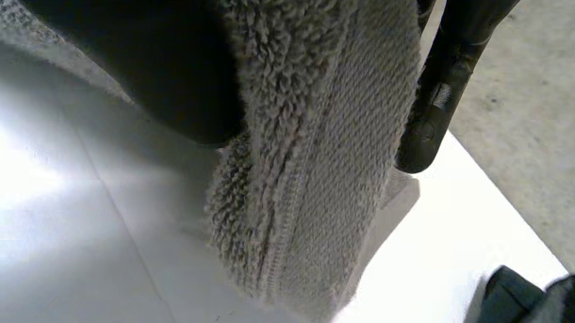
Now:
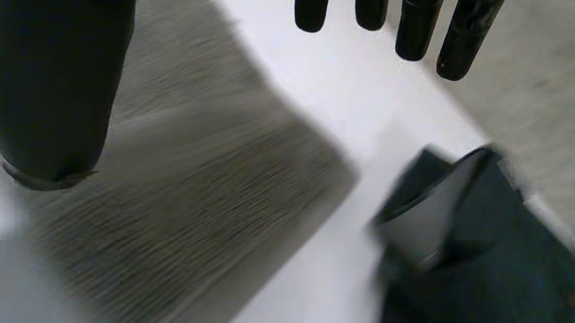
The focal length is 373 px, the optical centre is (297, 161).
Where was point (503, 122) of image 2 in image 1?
[572, 236]
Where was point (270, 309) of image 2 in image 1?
out of view
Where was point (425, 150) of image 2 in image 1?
[504, 272]
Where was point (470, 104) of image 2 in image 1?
[533, 213]
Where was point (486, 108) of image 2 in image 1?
[552, 219]
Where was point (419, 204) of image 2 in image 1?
out of view
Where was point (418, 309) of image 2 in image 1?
out of view
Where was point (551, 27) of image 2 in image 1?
out of view
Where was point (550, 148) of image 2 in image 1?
out of view
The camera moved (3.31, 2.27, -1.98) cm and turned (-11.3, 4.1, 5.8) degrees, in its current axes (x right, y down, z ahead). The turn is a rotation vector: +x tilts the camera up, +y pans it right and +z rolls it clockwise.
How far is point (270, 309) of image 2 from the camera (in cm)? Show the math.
In image 1: out of view, so can't triangulate
Depth ≈ 19.1 cm
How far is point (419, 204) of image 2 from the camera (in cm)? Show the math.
In image 1: out of view, so can't triangulate
Depth ≈ 24.7 cm
